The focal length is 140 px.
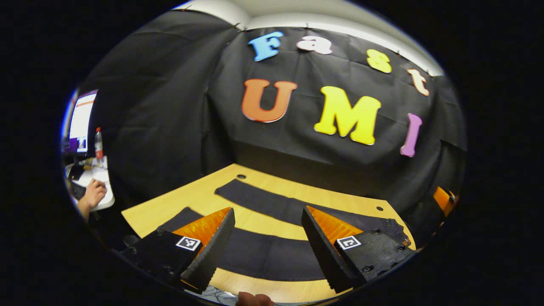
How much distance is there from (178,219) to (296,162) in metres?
0.65

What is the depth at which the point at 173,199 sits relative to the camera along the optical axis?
1.246 ft

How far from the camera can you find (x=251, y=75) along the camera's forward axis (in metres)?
0.73

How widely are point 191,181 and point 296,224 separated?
0.85m

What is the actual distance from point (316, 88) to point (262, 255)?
0.85 m

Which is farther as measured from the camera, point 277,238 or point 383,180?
point 383,180

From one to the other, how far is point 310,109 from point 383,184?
70.9cm

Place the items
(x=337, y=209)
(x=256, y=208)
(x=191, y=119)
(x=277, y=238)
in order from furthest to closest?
1. (x=191, y=119)
2. (x=337, y=209)
3. (x=256, y=208)
4. (x=277, y=238)

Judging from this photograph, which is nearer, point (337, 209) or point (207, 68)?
point (337, 209)

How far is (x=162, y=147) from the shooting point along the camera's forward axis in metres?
0.66

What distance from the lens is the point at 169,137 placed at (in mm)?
684

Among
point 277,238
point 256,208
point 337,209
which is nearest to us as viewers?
point 277,238

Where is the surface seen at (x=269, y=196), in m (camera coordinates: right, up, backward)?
(-0.010, -0.197, -0.561)

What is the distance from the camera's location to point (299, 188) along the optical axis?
734 millimetres

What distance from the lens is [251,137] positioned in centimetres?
79.0

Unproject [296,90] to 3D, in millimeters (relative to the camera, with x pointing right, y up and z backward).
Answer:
(143, 423, -678)

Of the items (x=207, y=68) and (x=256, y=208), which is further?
(x=207, y=68)

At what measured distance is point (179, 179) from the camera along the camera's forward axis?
81.6cm

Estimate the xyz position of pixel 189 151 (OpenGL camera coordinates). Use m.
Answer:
(-0.575, 0.041, -0.827)

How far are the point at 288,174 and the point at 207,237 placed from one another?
74.6 cm

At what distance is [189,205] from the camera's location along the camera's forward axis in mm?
381

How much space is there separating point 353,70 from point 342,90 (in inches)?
8.33

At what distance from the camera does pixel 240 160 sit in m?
0.89
